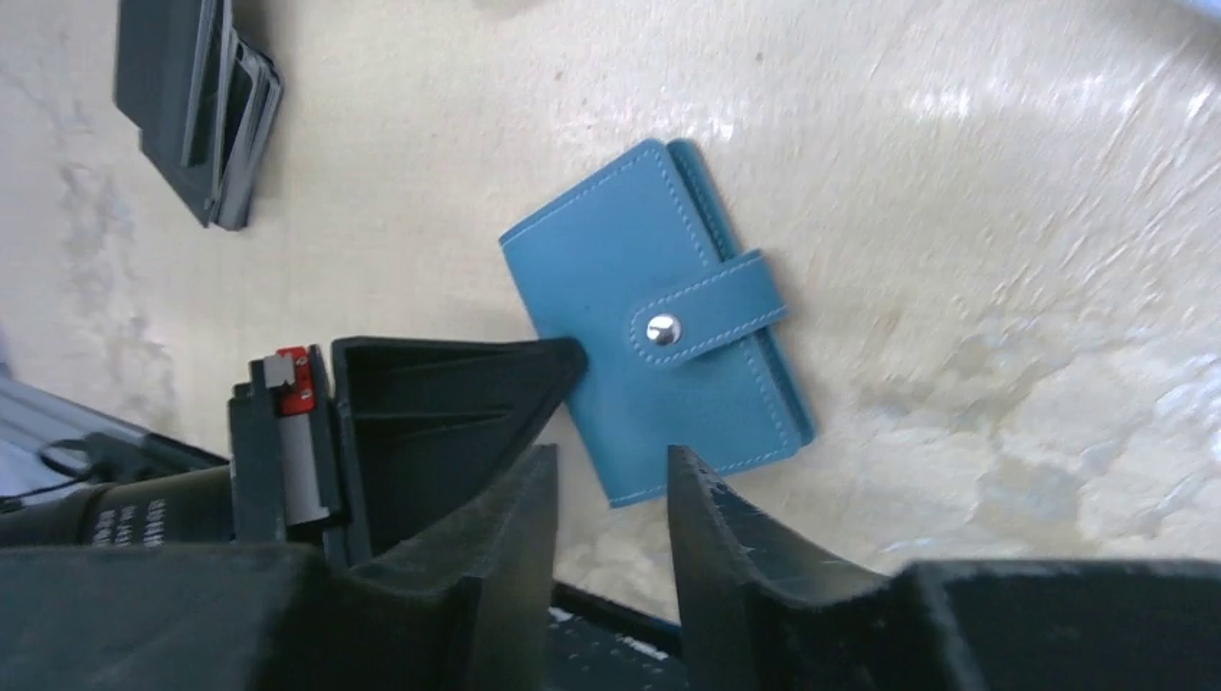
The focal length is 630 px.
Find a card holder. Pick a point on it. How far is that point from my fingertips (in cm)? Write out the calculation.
Where the fingertips would meet: pixel (614, 465), depth ≈ 14.8 cm
Card holder: pixel (638, 279), depth ≈ 19.9 cm
Ahead = object depth - fingertip depth = 19.9 - 14.8 = 5.1 cm
Right of the fingertips ≈ 0.7 cm
Down from the fingertips ≈ -5.0 cm
Total distance = √(ahead² + right² + down²) = √(5.1² + 0.7² + (-5.0)²) = 7.2 cm
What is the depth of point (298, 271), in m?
0.30
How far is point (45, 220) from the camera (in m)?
0.41
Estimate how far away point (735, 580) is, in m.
0.07
